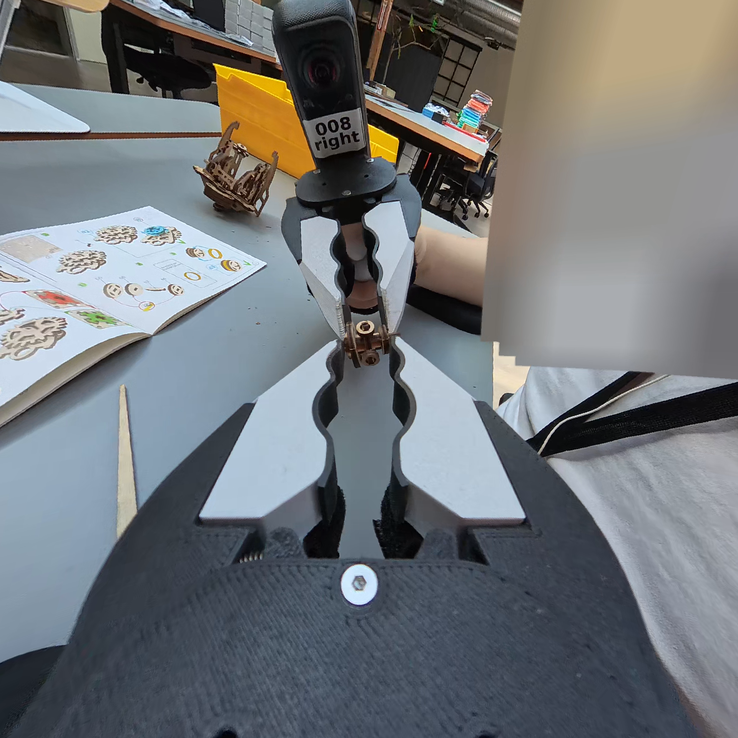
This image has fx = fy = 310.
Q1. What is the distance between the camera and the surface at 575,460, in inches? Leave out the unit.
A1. 8.5

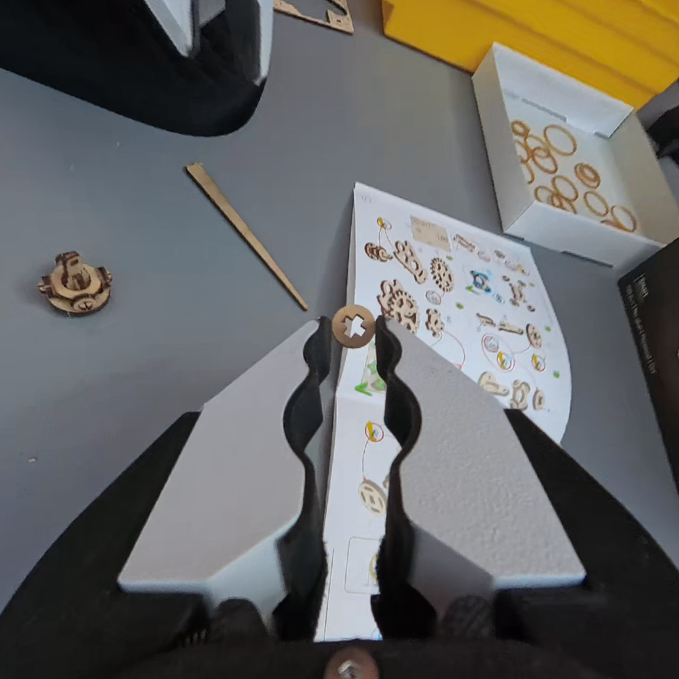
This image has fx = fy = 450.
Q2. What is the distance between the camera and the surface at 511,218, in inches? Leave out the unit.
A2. 12.9

